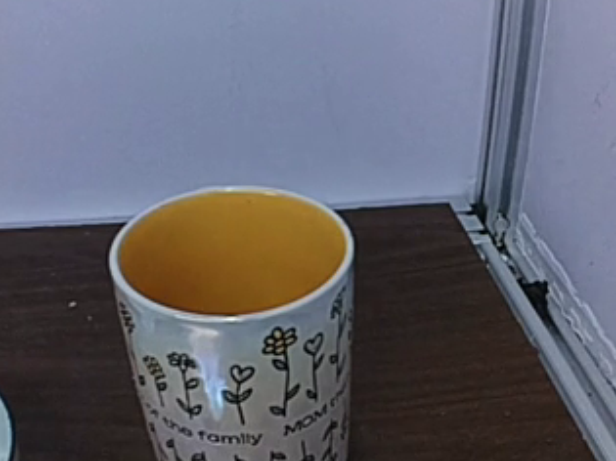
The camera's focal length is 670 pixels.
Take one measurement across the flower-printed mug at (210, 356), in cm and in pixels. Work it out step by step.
Real span: about 8.1 cm
Edges: (128, 356), (351, 356)
Span in pixels = 351 - 128 = 223 px
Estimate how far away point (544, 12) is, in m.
0.456
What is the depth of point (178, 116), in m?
0.473
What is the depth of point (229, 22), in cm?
45.0
